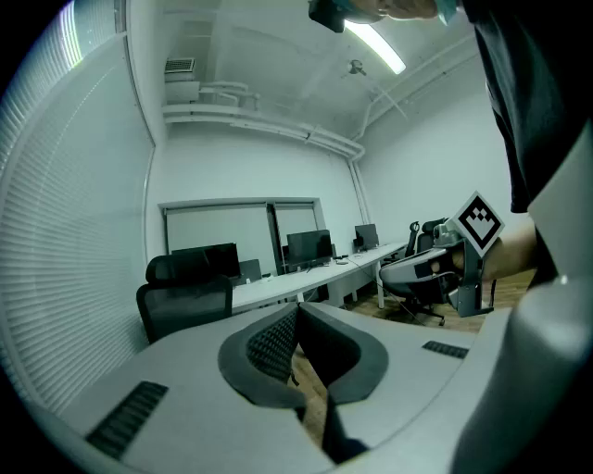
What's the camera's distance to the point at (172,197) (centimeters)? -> About 134.7 cm.
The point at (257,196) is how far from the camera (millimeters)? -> About 1888 mm.
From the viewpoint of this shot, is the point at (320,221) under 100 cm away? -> No.
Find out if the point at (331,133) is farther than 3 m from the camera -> No.
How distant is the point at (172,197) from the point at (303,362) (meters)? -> About 2.407 m.
